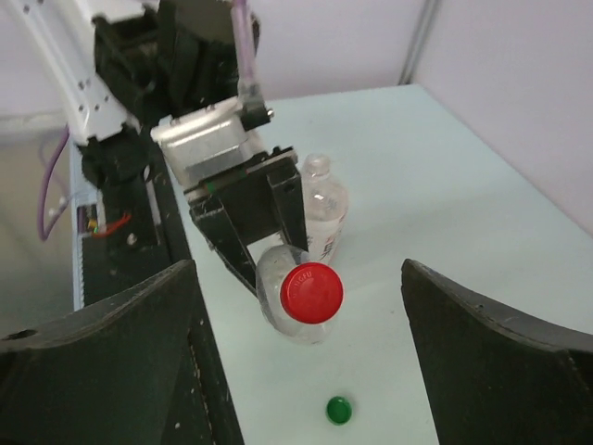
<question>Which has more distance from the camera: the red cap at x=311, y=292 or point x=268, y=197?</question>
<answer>point x=268, y=197</answer>
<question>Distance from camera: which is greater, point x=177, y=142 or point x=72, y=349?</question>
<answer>point x=177, y=142</answer>
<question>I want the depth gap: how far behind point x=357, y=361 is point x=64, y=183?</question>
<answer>about 5.7 inches</answer>
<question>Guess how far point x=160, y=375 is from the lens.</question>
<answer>about 4.3 inches</answer>
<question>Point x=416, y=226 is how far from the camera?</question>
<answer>about 25.1 inches</answer>
